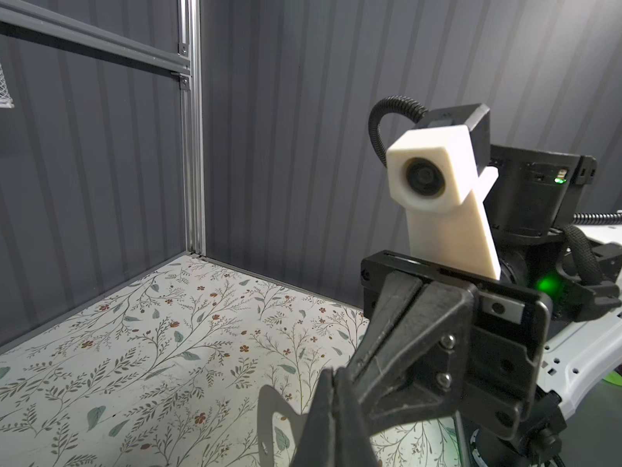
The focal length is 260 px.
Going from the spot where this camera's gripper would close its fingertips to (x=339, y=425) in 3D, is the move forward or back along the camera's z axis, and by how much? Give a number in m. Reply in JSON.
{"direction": "back", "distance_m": 0.026}

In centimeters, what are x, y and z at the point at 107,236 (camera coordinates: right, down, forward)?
(-43.3, 0.5, 60.0)

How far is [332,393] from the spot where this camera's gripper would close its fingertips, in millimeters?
15

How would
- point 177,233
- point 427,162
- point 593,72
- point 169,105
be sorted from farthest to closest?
point 177,233
point 169,105
point 593,72
point 427,162

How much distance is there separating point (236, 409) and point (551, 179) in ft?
1.495

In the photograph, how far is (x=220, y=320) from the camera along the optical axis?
22.13 inches

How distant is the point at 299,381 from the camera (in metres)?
0.454

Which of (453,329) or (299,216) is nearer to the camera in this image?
(453,329)

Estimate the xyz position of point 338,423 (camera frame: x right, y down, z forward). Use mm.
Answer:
(8, 47, 69)

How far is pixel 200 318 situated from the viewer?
55.9 centimetres

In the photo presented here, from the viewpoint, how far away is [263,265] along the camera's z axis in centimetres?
79.5

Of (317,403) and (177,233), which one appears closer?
(317,403)

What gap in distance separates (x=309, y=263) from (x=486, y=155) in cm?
63.8

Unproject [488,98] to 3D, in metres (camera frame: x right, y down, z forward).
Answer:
(0.347, -0.246, 0.483)

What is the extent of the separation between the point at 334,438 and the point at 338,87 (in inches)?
24.29

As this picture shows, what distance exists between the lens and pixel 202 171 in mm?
763

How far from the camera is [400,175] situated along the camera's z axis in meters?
0.122

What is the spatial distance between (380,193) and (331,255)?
0.203 metres

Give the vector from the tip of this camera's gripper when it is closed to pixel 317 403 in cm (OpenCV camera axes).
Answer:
(-0.5, -0.5, -1.8)

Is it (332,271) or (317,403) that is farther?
(332,271)

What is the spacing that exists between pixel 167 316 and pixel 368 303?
0.511 meters

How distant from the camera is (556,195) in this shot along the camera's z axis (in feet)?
0.502

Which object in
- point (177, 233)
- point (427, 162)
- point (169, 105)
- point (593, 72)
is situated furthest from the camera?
point (177, 233)

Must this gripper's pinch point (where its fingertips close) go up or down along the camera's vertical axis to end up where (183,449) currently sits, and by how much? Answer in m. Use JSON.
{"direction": "down", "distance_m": 0.209}

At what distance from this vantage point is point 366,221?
0.641m

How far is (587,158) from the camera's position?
157mm

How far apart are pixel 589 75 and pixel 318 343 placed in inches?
26.75
